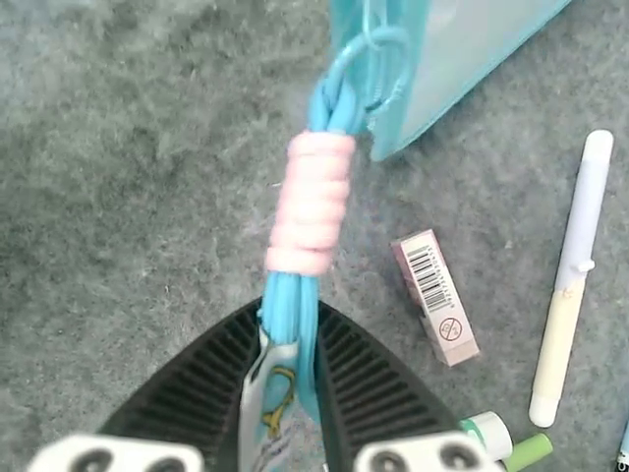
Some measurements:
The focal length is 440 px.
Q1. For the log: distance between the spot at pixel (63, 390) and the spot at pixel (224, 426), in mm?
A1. 130 millimetres.

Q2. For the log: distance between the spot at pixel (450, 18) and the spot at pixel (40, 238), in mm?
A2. 195 millimetres.

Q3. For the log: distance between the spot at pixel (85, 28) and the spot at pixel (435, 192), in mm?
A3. 164 millimetres.

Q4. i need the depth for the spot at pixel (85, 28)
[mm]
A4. 181 millimetres.

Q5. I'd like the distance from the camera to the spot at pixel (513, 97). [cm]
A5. 21.3 centimetres.

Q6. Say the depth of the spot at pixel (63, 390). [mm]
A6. 180 millimetres.

